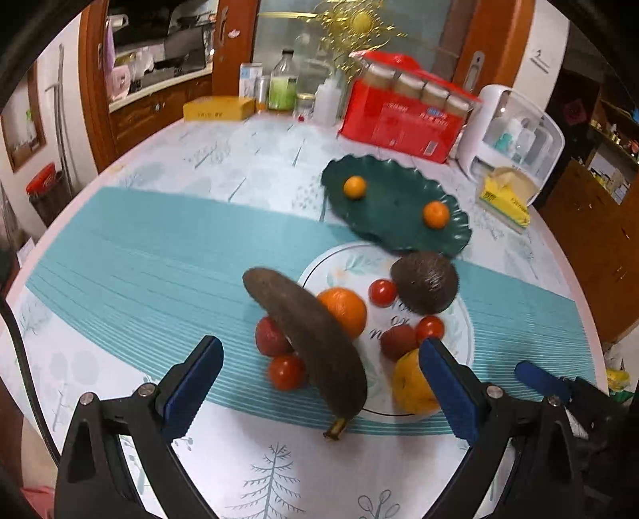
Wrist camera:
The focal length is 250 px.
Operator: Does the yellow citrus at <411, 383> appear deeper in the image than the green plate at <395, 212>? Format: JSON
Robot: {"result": false}
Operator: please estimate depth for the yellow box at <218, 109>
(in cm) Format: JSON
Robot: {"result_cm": 48.1}
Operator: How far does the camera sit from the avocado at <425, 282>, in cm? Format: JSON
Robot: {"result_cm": 20.6}
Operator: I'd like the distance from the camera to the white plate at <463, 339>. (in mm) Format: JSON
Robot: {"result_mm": 225}
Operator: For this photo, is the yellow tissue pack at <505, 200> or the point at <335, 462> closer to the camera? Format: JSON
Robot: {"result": "point at <335, 462>"}
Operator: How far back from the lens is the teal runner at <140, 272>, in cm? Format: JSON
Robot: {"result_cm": 21.1}
